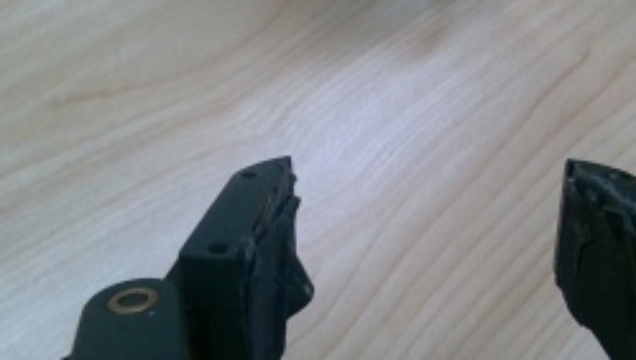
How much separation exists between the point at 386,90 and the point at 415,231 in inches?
2.20

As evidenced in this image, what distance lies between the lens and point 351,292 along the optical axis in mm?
180

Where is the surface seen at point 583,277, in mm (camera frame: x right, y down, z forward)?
(45, 16, 89)

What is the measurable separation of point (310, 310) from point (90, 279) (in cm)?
6.6

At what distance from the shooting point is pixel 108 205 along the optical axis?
0.587 ft

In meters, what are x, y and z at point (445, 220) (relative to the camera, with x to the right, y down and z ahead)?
(0.046, 0.015, 0.195)

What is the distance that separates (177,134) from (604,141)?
0.550 feet

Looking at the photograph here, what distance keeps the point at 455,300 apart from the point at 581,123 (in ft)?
0.318

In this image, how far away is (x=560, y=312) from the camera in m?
0.189

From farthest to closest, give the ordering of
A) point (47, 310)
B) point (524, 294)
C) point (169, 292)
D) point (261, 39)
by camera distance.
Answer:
point (261, 39)
point (524, 294)
point (47, 310)
point (169, 292)

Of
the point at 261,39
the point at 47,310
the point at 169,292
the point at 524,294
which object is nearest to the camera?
the point at 169,292

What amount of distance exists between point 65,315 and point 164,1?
11.4 cm

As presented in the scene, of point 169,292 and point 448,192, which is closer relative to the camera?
point 169,292

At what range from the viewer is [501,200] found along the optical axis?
201 mm

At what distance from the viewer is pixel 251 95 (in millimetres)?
201

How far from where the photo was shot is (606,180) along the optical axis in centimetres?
8.8

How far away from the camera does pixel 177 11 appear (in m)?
0.209

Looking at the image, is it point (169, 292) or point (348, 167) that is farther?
point (348, 167)

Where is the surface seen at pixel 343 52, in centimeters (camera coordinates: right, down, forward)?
(1.0, -4.9, 21.4)

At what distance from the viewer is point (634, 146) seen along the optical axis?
0.727 feet

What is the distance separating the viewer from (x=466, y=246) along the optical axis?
19.2 centimetres

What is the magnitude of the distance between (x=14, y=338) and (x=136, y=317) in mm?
113

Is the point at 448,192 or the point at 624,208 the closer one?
the point at 624,208
